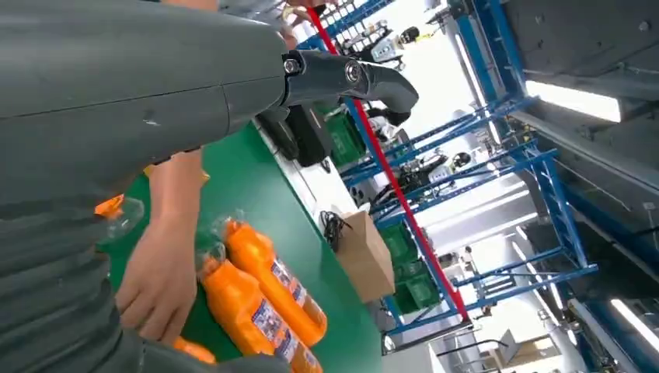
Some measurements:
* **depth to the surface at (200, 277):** 18 inches
